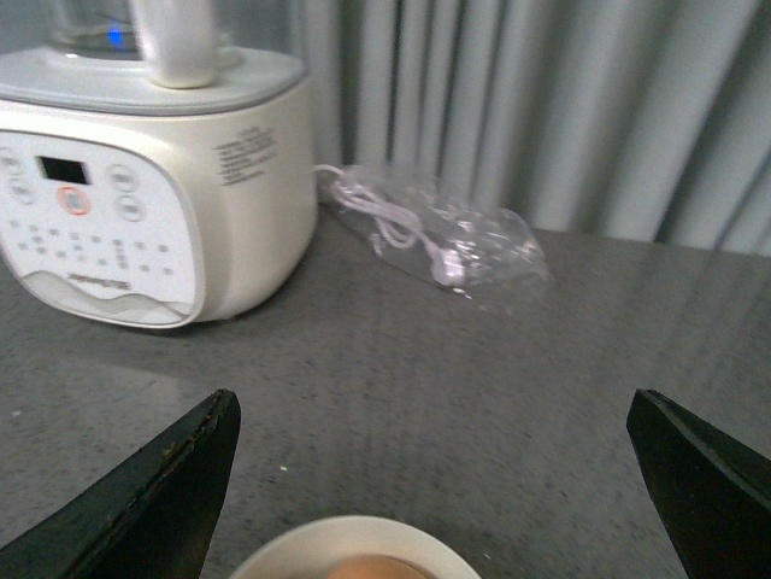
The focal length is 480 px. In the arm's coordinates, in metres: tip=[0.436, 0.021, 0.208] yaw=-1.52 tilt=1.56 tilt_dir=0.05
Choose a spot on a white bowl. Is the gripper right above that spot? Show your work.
White bowl: pixel (306, 551)
Where the gripper would land: below the image
Gap right in the image ≈ -0.037 m
Gap up in the image ≈ 0.039 m
Image right, in the arm's axes = (cos(yaw), sin(yaw)) = (cos(-1.52), sin(-1.52)) = (0.051, -0.999)
Image up, in the arm's axes = (-sin(yaw), cos(yaw)) = (0.999, 0.051)
Move = gap right × image right + gap up × image up = -0.037 × (0.051, -0.999) + 0.039 × (0.999, 0.051) = (0.037, 0.039) m
New position = tip + move = (0.436, 0.021) + (0.037, 0.039) = (0.473, 0.060) m
Length of the move = √(0.037² + 0.039²) = 0.054 m
Lined up (within 0.02 m)? 0.054 ≥ 0.02, so no
